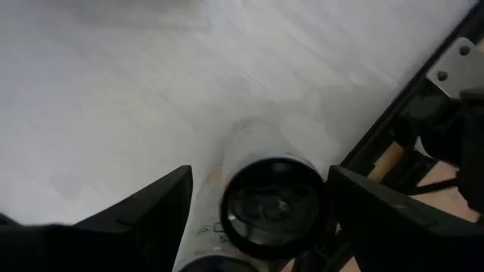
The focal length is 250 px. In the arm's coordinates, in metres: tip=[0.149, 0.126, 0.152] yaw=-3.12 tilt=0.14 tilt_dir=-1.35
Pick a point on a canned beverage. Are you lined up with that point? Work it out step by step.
Canned beverage: at (273, 202)
Spot straight below the gripper: (264, 171)
Gap right in the image ≈ 0.006 m
Gap up in the image ≈ -0.016 m
Image right, in the arm's axes = (cos(yaw), sin(yaw)) = (cos(-3.12), sin(-3.12)) = (-1.000, -0.022)
Image up, in the arm's axes = (-sin(yaw), cos(yaw)) = (0.022, -1.000)
Move = gap right × image right + gap up × image up = 0.006 × (-1.000, -0.022) + (-0.016) × (0.022, -1.000) = (-0.006, 0.016) m
Target = tip + move = (0.149, 0.126) + (-0.006, 0.016) = (0.143, 0.142) m
Distance to move = √((-0.006)² + 0.016²) = 0.017 m
Lined up (within 0.02 m)? 0.017 < 0.02, so yes
